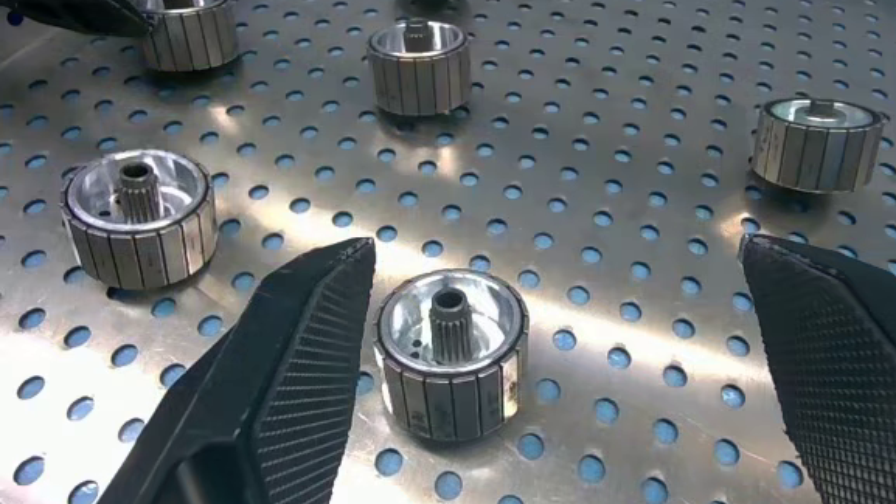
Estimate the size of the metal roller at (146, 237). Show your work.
True size: about 4.2 cm
Endpoints: (125, 152), (158, 286)
Apparent size = sqrt((158 - 125)^2 + (286 - 152)^2) = 138 px
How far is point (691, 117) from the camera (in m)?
0.244
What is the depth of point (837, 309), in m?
0.075
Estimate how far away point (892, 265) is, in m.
0.202
